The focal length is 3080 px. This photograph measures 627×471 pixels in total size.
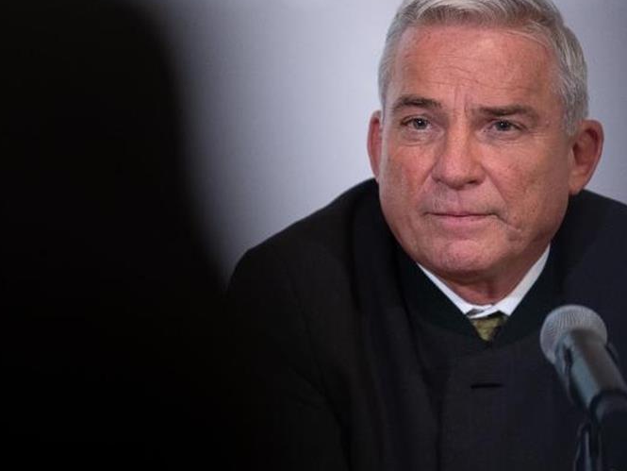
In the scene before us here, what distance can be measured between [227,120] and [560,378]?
84cm

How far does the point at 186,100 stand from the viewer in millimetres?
6051

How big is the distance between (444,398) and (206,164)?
662mm

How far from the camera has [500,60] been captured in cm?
573

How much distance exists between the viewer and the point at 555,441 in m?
5.89

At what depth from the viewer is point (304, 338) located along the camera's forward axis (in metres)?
6.01

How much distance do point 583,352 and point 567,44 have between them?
87 centimetres

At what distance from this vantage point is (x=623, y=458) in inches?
235

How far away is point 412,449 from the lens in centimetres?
589

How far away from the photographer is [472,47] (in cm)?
574

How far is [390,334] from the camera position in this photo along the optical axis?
5932 mm

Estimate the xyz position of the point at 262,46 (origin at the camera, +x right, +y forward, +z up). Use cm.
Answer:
(-10, 603, 37)

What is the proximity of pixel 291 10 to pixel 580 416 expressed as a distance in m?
0.97

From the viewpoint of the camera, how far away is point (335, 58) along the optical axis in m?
5.99

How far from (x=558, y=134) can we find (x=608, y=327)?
40 centimetres

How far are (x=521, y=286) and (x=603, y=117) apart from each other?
36 cm

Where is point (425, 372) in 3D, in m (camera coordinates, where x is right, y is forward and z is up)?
(0.22, 5.90, -0.26)

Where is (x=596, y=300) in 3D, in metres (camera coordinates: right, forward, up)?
(0.55, 5.95, -0.13)
